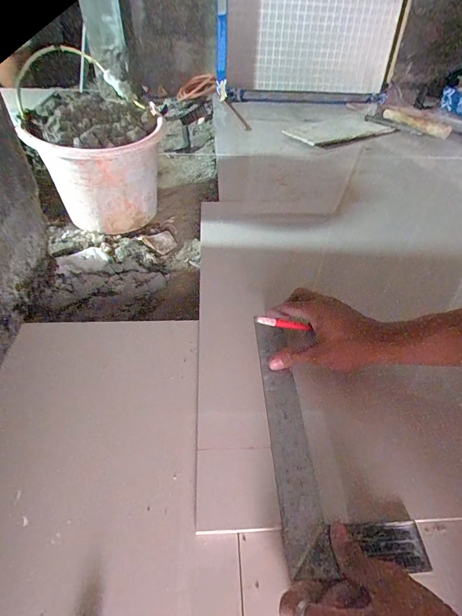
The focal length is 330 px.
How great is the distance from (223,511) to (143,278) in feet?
1.313

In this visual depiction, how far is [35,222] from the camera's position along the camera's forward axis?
0.529m

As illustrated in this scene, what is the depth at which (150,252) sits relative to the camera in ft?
2.169

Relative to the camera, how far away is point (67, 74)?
118.3 centimetres

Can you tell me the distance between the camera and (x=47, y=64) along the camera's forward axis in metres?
1.108

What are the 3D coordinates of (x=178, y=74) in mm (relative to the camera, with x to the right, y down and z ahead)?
(-239, -1059, 1521)

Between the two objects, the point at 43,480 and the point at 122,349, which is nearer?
the point at 43,480

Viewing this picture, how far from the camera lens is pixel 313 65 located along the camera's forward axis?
115.6 cm

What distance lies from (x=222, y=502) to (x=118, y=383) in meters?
0.189

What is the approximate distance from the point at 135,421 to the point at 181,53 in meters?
1.468

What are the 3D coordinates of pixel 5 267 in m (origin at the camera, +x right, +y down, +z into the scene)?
(-0.300, -0.053, 0.446)

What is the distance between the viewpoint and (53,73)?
3.855ft

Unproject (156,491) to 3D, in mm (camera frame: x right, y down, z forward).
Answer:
(-75, 185, 338)

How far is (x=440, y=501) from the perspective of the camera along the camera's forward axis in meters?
0.341

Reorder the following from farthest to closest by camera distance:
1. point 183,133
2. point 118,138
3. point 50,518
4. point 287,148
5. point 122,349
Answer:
point 183,133 → point 287,148 → point 118,138 → point 122,349 → point 50,518

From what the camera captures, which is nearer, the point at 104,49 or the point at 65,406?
the point at 65,406

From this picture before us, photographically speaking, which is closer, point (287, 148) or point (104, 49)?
point (287, 148)

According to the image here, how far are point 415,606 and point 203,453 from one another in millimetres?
210

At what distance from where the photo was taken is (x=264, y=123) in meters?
1.115

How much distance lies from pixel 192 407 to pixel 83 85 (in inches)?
55.97

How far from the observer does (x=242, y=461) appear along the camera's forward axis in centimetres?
35.6

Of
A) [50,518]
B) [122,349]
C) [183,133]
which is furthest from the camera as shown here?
[183,133]

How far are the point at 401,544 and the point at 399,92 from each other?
1397 millimetres
